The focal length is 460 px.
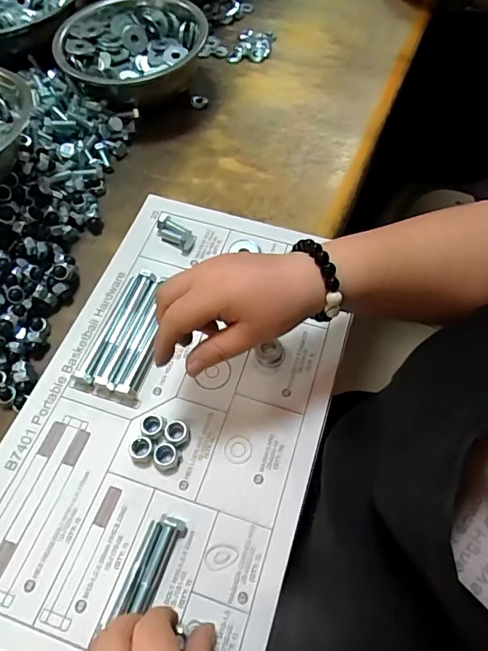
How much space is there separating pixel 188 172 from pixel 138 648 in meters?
0.44

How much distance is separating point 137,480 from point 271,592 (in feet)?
0.39

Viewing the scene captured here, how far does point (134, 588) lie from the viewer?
0.29 m

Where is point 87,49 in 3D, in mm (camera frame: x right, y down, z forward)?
(-179, -315, 524)

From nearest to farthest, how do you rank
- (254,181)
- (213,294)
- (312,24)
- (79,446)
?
(213,294)
(79,446)
(254,181)
(312,24)

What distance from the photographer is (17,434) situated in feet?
1.15

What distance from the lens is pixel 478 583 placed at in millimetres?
173

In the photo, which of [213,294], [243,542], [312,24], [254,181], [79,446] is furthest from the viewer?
[312,24]

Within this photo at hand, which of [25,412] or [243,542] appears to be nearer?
[243,542]

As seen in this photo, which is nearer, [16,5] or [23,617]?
[23,617]

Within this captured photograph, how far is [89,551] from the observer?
311mm

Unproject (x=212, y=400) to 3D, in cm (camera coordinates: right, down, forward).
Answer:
(-2.5, 6.0, 36.5)

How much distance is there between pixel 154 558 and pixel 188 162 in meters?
0.41

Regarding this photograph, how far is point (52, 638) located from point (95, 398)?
158 millimetres

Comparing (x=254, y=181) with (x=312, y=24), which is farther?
(x=312, y=24)

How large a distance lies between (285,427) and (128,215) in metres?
0.27

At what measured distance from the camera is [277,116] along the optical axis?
0.57 metres

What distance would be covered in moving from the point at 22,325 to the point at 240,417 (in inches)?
8.14

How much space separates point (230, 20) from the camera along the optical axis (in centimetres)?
66.5

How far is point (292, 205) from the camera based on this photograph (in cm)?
49.4

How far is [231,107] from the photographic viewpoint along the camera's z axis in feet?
1.88

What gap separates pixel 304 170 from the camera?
0.52 metres

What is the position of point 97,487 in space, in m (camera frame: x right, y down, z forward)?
(-0.105, 0.117, 0.332)
